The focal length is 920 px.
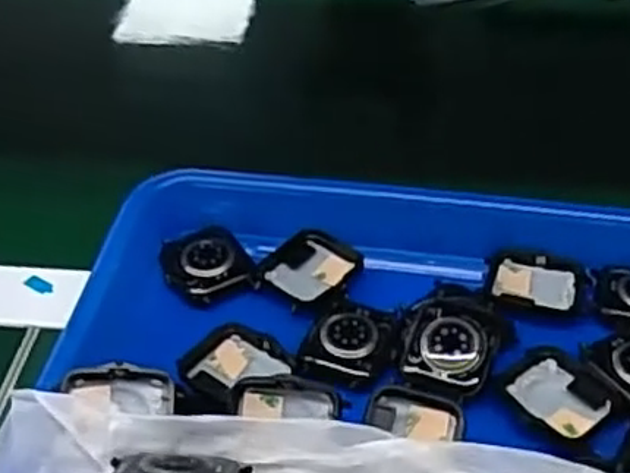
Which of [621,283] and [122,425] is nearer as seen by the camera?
[122,425]

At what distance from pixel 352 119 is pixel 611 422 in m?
0.923

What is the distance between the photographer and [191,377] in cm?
37.3

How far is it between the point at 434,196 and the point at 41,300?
19.7cm

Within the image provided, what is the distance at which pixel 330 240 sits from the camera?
0.431 metres

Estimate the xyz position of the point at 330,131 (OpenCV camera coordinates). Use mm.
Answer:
(22, -146, 1278)

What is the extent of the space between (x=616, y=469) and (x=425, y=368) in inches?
3.25

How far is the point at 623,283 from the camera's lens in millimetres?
404

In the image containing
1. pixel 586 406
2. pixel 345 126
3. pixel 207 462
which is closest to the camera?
pixel 207 462

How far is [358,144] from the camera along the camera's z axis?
4.147 feet

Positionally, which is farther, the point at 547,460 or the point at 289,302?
the point at 289,302

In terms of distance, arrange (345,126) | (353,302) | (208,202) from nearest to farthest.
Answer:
(353,302), (208,202), (345,126)

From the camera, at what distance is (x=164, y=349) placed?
14.90 inches

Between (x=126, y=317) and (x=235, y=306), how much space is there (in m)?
0.046

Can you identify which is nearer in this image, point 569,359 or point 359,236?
point 569,359

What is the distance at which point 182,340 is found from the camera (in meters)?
0.384

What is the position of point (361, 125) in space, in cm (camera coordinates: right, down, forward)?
(6.2, -15.0, 124.2)

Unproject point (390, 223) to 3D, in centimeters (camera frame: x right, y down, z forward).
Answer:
(3.6, -0.6, 43.7)

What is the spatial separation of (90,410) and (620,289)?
0.230 metres

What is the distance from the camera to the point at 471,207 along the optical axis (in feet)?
1.440

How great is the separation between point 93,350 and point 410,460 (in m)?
0.136

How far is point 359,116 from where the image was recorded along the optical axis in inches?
48.59

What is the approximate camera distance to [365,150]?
1259 millimetres
